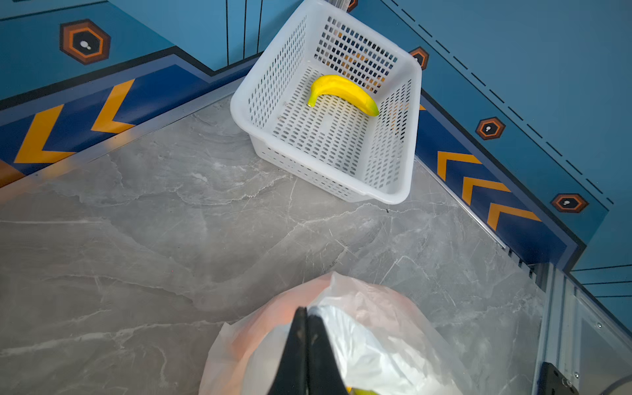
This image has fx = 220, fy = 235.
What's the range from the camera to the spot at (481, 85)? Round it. Seen from the camera, the spot at (481, 85) lies at a depth of 42 cm.
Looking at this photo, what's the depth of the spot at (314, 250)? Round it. From the lens, the spot at (314, 250) is about 35 cm away.
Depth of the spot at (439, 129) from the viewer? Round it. The spot at (439, 129) has a depth from the camera of 51 cm.
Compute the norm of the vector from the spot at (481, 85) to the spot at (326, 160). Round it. Taking depth into account, the spot at (481, 85) and the spot at (326, 160) are 32 cm apart.
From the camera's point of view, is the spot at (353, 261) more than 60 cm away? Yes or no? No
